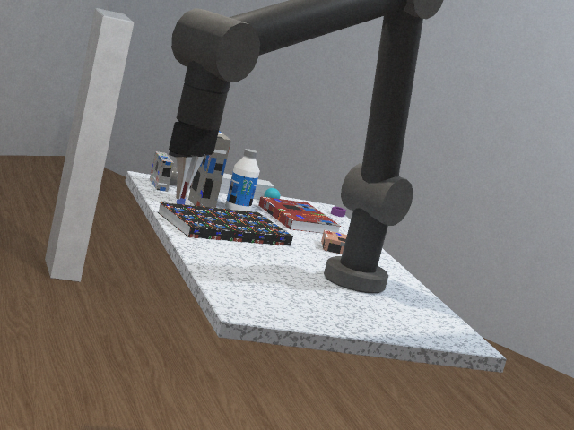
1. I'd like to know the distance between the book at (298, 215) and the box at (161, 171).
That's roughly 0.33 m.
2. how far is the point at (93, 224) from the bottle at (243, 182) in real life
That's roughly 2.96 m.
3. Could you estimate how far the book at (298, 215) is from the camera?
2.91 m from the camera.
4. which is nearer, the point at (420, 190) or the bottle at (243, 182)
The bottle at (243, 182) is closest.
